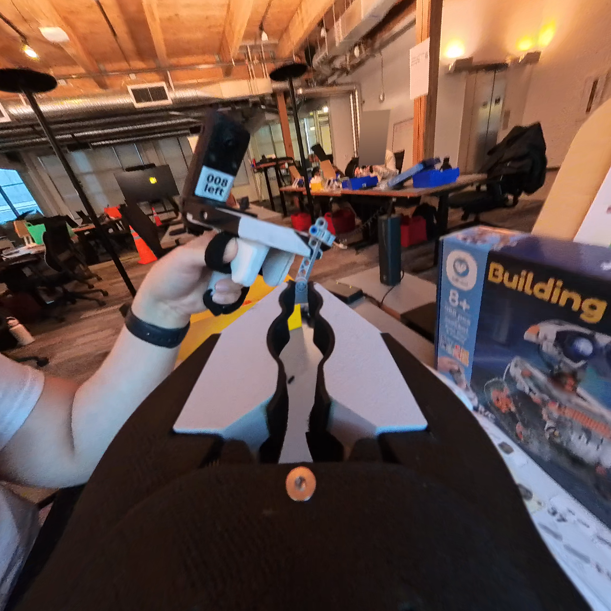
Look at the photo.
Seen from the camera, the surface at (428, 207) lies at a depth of 114.4 in.
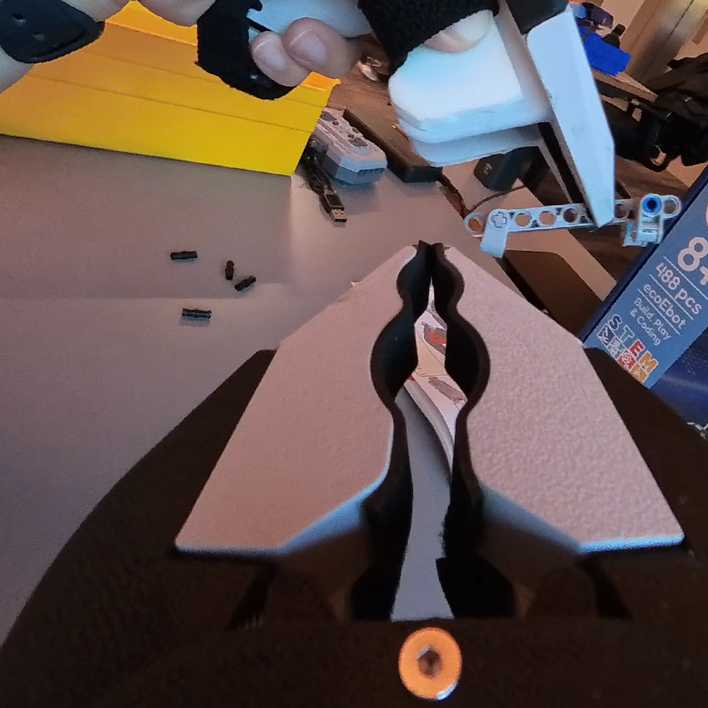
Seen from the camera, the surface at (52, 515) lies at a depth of 9.7 in.
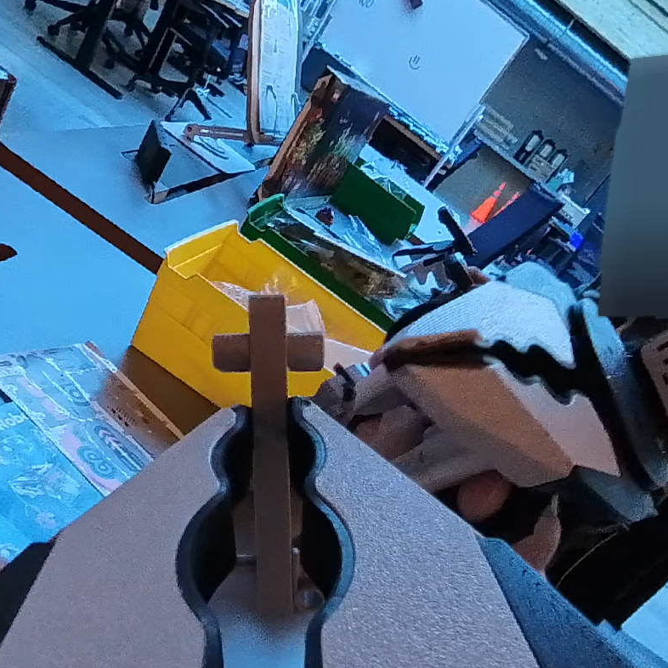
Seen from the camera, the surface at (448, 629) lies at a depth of 3.0 in.
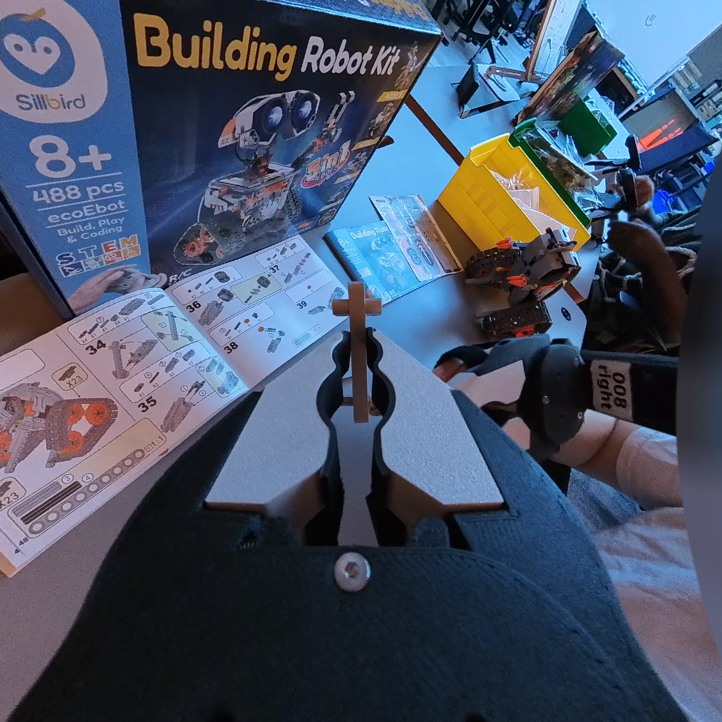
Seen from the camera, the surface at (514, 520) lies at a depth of 2.4 in.
